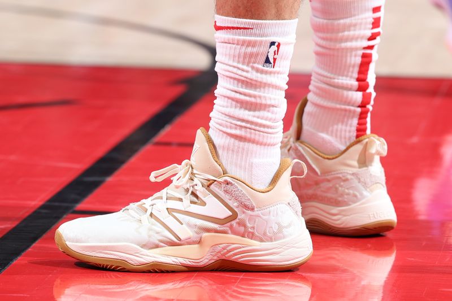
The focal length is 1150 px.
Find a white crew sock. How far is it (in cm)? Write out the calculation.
Position in the image: (251, 95)
Edges: (248, 181), (255, 20)
Apparent size = √((255 − 248)² + (181 − 20)²) = 161 px
Actual size ≈ 19.8 cm
Distance = focal length × actual size ÷ apparent size = 1150 × 19.8 ÷ 161 = 141.4 cm
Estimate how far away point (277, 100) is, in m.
1.426
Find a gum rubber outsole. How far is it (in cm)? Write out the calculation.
Position in the image: (168, 266)
Edges: (59, 248), (305, 261)
Apparent size = √((305 − 59)² + (261 − 248)²) = 246 px
Actual size ≈ 30.6 cm
Distance = focal length × actual size ÷ apparent size = 1150 × 30.6 ÷ 246 = 143.0 cm
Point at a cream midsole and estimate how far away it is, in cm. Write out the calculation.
Position in the image: (208, 251)
Edges: (68, 246), (312, 249)
Apparent size = √((312 − 68)² + (249 − 246)²) = 244 px
Actual size ≈ 30.4 cm
Distance = focal length × actual size ÷ apparent size = 1150 × 30.4 ÷ 244 = 143.3 cm
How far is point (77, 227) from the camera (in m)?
1.431
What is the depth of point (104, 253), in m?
1.423
